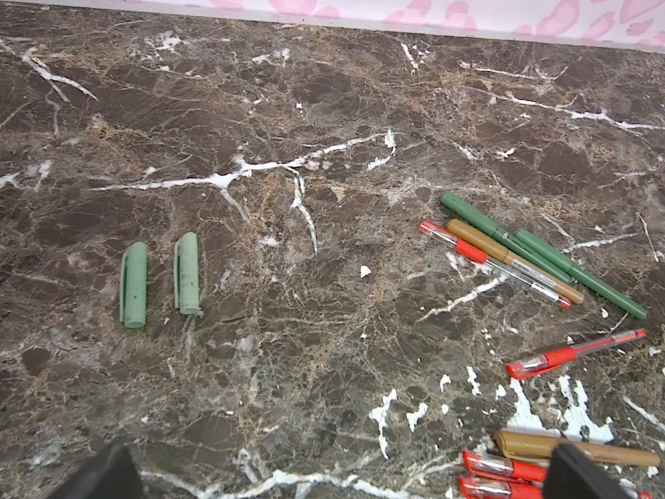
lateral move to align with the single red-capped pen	right 197 mm
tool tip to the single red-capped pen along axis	213 mm
